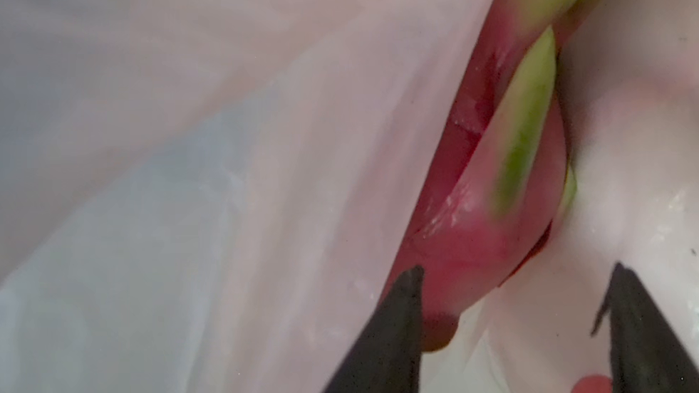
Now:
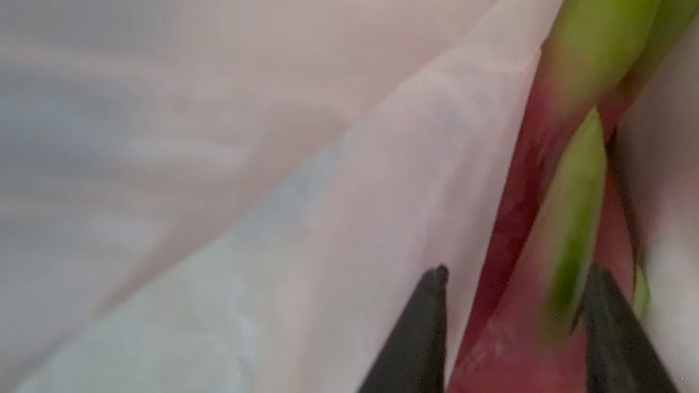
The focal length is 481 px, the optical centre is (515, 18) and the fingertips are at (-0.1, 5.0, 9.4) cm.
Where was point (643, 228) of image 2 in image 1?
[576, 132]
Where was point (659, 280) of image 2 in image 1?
[586, 175]
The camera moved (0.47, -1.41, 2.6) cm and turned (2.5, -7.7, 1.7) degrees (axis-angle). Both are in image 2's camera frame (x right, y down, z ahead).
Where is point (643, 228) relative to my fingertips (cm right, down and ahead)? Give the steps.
In image 1: (576, 132)
Lens distortion: small
With the camera's turn undone = (576, 132) rotated by (-2.5, 7.7, -1.7) degrees = (648, 155)
Disparity in y = 155 - 228 = -73 px
Pixels from centre = 155 - 18 = 137 px
Depth = (focal length * move down - pixels from centre * move ahead) / disparity = (481 * (-1.41) - 137 * 2.6) / (-73) = (-678.21 - 356.2) / (-73) = -1034.41 / (-73) = 14.2 cm
Right of the camera ≈ 3.7 cm
Down from the camera ≈ 5.8 cm
Offset = (right, down, depth) - fingertips = (3.7, 5.8, 14.2) - (-0.1, 5.0, 9.4) = (3.8, 0.8, 4.8) cm
If I closed now, would that point be between the fingertips? no
